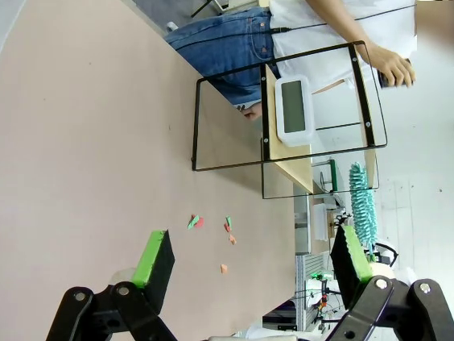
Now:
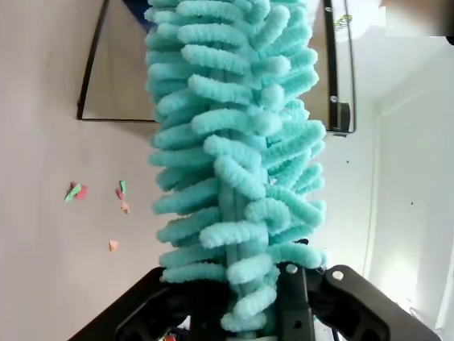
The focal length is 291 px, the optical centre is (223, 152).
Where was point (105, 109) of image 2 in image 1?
[210, 163]
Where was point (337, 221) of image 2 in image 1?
[438, 253]
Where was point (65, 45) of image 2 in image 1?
[177, 120]
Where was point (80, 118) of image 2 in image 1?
[194, 169]
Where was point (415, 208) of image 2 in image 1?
out of view
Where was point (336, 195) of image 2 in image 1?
[434, 227]
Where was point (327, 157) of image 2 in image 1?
[419, 191]
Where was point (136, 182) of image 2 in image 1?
[239, 220]
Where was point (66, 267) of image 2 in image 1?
[189, 276]
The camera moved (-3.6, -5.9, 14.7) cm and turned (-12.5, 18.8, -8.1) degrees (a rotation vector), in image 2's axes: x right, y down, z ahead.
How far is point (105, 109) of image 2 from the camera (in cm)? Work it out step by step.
Same point in image 1: (210, 163)
Lens distortion: too large to triangulate
Estimated depth ≈ 42.3 cm
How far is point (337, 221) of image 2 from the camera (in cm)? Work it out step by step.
Same point in image 1: (438, 253)
Lens distortion: too large to triangulate
Estimated depth ≈ 356.5 cm
